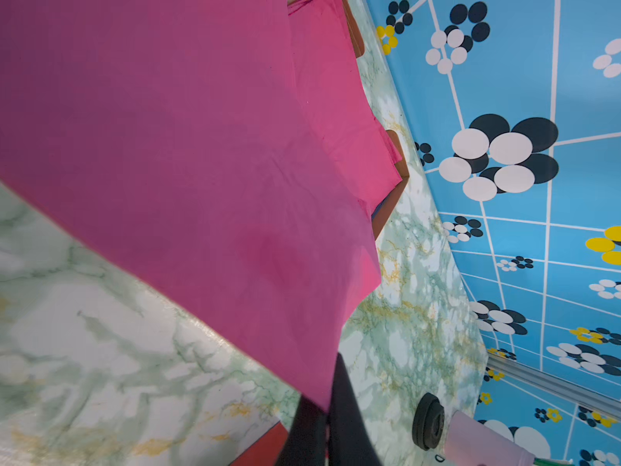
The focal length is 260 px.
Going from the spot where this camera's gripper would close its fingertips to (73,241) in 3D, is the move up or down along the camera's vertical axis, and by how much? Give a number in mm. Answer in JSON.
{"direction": "up", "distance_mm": 41}

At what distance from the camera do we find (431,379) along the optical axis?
54.9 centimetres

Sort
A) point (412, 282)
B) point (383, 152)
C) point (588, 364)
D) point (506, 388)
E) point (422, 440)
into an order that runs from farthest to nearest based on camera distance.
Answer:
point (506, 388), point (588, 364), point (422, 440), point (412, 282), point (383, 152)

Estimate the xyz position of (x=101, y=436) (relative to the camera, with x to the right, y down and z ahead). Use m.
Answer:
(-0.141, 0.128, 0.195)

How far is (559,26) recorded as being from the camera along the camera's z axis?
25.9 centimetres

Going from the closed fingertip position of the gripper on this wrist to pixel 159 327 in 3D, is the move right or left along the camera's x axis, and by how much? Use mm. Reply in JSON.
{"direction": "left", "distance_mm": 119}

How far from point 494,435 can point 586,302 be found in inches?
13.43

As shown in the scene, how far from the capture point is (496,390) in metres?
0.822

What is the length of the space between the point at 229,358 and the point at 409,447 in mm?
454

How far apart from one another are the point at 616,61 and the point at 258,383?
498 mm

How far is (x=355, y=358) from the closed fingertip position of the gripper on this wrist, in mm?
307

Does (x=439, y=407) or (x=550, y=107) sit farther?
(x=439, y=407)

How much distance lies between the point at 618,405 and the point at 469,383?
0.357 metres

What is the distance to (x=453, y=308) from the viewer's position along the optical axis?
59.6cm

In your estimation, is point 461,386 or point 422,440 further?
point 461,386

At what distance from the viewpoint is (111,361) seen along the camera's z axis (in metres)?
0.193

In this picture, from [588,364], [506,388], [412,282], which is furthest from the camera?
[506,388]

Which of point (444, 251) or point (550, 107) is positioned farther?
point (444, 251)

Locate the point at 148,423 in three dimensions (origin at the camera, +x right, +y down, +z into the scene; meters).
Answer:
(-0.121, 0.132, 0.212)

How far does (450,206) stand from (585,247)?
22.3 centimetres

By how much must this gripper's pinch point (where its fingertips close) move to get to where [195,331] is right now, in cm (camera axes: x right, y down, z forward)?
(-9.9, 3.1, 13.0)

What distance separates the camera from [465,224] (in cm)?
53.9

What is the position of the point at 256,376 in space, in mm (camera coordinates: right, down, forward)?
(-52, 131, 270)

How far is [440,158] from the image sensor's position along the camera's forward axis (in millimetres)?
461

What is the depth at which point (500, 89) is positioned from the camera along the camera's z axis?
0.332 meters

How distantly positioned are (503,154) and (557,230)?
172 millimetres

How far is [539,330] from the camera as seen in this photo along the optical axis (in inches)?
25.46
